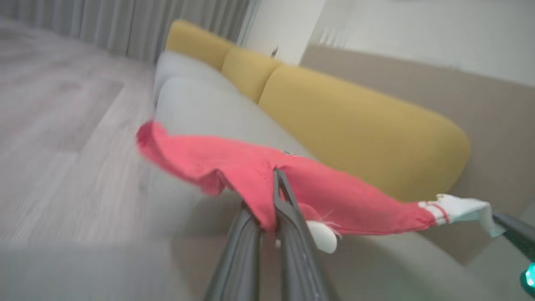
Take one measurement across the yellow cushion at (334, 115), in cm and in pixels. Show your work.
Actual size ≈ 113.5 cm
Edges: (266, 82), (458, 176)
Apparent size = √((458 − 266)² + (176 − 82)²) = 214 px
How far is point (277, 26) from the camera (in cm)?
210.1
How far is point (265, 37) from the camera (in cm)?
230.1
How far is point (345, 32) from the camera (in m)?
1.672
